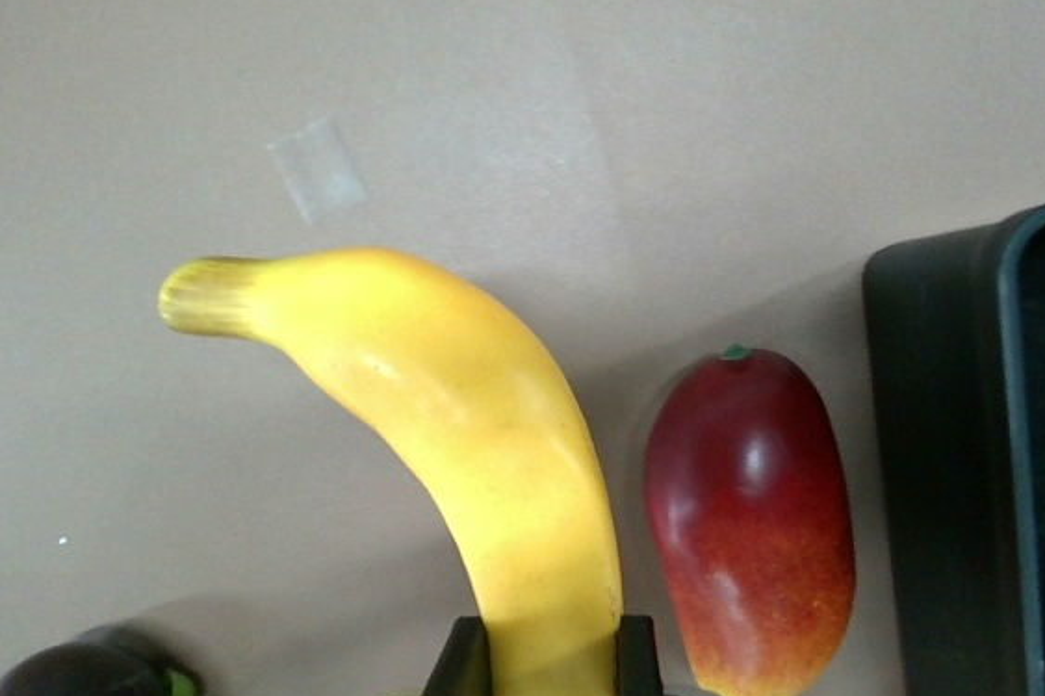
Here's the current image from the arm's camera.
[request] Figure out the length of the red fruit at (745,481). [m]
[reply] 0.112
[request] What is the distance between the camera and the banana in m?
[reply] 0.151
[request] how wide would u say the red fruit at (745,481) is
[m]
[reply] 0.058
[request] Give an estimate of the distance between the banana at (405,342) and the red fruit at (745,481). [m]
[reply] 0.105
